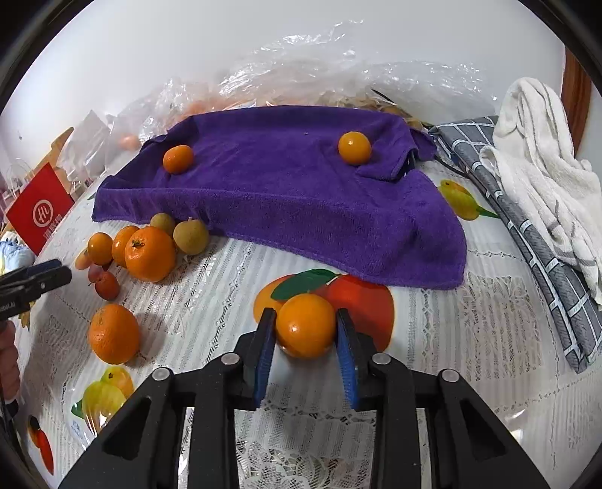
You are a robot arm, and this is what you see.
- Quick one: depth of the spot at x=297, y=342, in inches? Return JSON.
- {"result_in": 3.8}
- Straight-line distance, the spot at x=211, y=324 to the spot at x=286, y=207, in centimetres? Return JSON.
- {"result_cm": 8.5}
